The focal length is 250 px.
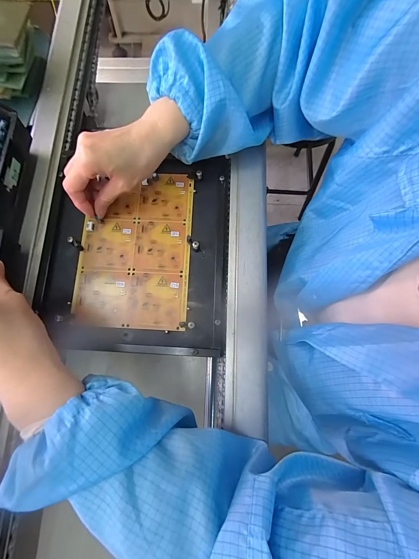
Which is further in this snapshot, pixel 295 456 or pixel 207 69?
pixel 207 69

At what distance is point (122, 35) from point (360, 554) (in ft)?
6.135

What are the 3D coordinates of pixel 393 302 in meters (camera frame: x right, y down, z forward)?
(0.154, 0.021, 0.225)

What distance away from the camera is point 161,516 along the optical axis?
0.156m

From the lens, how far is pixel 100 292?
0.305 metres

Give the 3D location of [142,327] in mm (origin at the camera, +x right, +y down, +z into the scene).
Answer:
(-84, 59, 298)

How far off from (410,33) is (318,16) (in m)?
0.084

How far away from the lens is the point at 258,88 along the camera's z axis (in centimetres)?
28.5

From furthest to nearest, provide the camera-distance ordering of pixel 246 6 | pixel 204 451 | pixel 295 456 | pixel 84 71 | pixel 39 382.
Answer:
pixel 84 71 > pixel 246 6 > pixel 295 456 > pixel 204 451 > pixel 39 382

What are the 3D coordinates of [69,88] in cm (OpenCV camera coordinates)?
(-21.5, -28.8, 37.5)

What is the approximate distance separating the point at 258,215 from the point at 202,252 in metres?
0.086

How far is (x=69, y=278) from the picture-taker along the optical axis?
0.308 meters

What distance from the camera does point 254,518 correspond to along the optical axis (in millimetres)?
158

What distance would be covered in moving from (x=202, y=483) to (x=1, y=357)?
6.60 inches

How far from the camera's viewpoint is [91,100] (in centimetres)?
44.2

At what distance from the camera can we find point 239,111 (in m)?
0.270

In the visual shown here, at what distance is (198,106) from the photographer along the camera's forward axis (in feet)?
0.864

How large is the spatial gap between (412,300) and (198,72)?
0.948ft

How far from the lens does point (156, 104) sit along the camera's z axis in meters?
0.278

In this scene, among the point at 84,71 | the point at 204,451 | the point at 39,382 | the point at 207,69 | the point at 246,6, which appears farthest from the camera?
the point at 84,71

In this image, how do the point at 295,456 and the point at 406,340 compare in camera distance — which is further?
the point at 295,456

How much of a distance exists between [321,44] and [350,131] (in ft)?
0.299

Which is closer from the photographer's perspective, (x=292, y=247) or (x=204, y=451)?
(x=204, y=451)
